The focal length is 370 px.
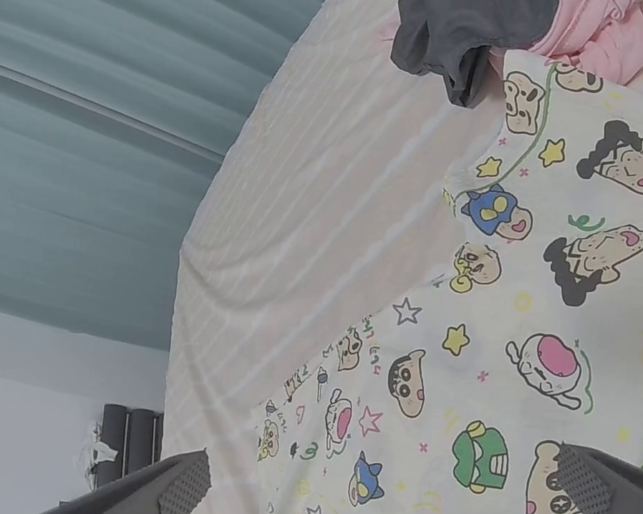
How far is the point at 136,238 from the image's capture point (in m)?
1.853

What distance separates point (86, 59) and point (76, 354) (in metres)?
1.844

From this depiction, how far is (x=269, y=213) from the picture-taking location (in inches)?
27.88

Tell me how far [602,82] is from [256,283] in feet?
1.871

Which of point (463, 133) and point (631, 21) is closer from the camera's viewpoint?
point (631, 21)

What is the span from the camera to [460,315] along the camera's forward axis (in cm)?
25.3

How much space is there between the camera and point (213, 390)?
693mm

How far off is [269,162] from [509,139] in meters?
0.635

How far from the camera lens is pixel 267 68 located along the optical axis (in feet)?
4.534

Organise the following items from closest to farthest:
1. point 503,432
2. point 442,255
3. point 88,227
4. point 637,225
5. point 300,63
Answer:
point 637,225 → point 503,432 → point 442,255 → point 300,63 → point 88,227

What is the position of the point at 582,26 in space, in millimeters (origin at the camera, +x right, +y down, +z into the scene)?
(166, -155, 184)

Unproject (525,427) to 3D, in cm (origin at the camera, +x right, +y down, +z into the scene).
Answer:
(11.7, 9.9, 18.2)

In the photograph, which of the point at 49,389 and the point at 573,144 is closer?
the point at 573,144

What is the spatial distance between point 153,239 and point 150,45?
970 mm

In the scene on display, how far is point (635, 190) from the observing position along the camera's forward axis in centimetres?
15.8

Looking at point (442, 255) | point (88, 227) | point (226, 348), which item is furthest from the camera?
point (88, 227)

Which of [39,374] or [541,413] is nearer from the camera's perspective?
[541,413]

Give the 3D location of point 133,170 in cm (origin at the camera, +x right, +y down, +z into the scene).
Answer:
(-85.5, -39.2, 159.2)

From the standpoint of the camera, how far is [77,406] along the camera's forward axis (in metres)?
2.076

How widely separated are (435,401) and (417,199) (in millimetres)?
188

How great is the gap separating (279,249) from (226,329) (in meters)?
0.225

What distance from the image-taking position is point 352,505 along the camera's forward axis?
28.5cm

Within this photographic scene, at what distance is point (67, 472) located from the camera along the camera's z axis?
1882 millimetres
